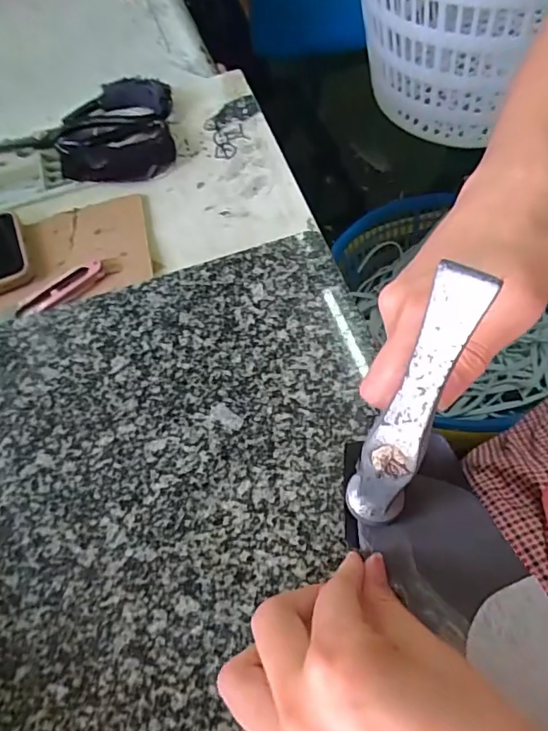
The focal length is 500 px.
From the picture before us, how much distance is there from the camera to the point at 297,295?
345 mm

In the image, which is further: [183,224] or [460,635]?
[183,224]

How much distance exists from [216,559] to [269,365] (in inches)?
4.70

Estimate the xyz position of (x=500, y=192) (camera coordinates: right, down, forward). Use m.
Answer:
(0.112, -0.085, 0.247)

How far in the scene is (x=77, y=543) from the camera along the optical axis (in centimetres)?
27.8

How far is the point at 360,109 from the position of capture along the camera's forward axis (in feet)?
4.552

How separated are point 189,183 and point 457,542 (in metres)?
0.349

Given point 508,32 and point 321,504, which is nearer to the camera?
point 321,504

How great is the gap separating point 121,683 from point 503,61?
0.790 metres

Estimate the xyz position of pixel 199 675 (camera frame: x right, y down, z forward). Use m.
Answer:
(-0.036, 0.149, 0.242)

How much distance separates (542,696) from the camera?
20.6cm

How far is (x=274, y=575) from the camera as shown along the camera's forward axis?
0.260 m

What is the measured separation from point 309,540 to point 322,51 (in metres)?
1.126

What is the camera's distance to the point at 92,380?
0.328 meters

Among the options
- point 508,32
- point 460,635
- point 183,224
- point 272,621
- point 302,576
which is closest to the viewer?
point 272,621

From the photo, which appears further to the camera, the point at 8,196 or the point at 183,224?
the point at 8,196

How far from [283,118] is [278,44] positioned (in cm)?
30.3

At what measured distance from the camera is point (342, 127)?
58.04 inches

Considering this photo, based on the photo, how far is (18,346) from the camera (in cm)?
34.8

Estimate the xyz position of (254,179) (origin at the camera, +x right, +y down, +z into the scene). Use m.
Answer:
(-0.016, -0.158, 0.432)

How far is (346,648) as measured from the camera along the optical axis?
6.71 inches

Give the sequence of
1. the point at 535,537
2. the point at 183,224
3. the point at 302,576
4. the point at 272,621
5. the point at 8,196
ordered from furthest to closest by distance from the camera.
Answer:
1. the point at 8,196
2. the point at 183,224
3. the point at 535,537
4. the point at 302,576
5. the point at 272,621

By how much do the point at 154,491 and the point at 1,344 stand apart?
0.160 m
